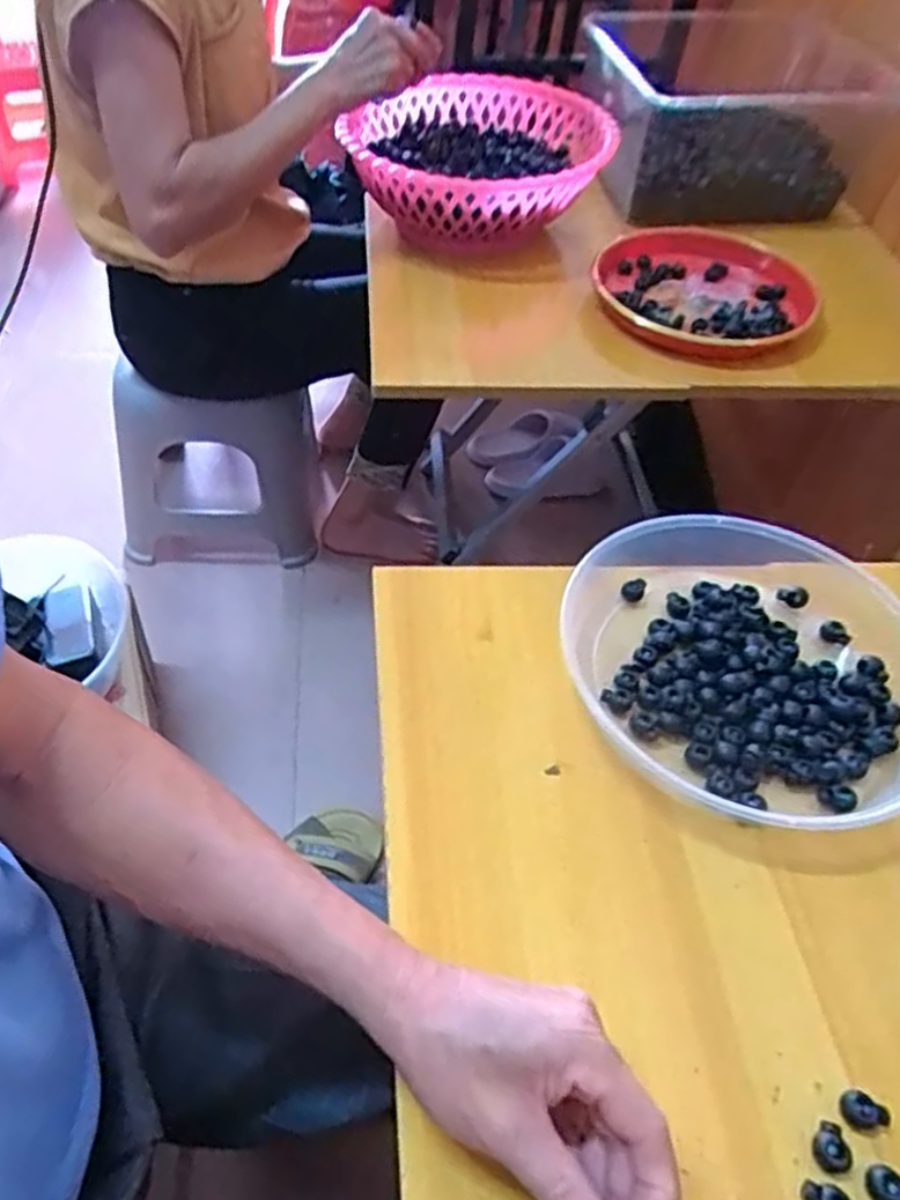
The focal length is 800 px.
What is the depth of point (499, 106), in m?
0.862
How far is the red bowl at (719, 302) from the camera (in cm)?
82.7
